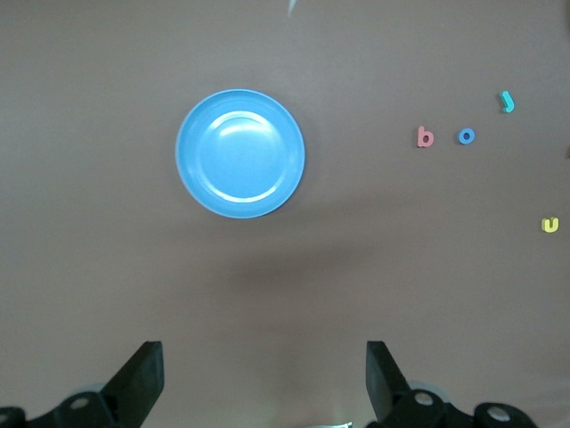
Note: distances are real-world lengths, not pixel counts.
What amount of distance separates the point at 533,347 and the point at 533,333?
0.092ft

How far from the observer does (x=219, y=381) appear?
64.4cm

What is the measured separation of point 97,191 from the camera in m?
0.564

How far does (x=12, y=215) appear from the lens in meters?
0.569

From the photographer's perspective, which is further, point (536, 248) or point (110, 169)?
point (536, 248)

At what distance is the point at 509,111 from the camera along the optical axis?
1.801ft

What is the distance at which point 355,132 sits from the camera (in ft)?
1.812

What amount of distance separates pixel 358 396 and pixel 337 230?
0.332 m

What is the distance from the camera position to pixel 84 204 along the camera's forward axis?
56.8 cm

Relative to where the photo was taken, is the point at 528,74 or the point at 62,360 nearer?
the point at 528,74

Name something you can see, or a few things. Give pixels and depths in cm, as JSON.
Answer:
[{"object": "blue plate", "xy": [192, 169], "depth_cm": 54.4}]

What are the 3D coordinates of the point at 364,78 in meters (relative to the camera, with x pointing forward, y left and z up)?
(0.535, -0.120, 0.216)

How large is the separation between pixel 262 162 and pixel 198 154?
10.1 centimetres

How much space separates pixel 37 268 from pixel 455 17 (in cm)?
79.2

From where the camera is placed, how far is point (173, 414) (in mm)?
658

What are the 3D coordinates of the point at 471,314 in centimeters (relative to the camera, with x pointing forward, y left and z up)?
(62.5, -33.5, -17.6)

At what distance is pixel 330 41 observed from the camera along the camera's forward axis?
0.523m

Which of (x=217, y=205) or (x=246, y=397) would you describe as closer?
(x=217, y=205)
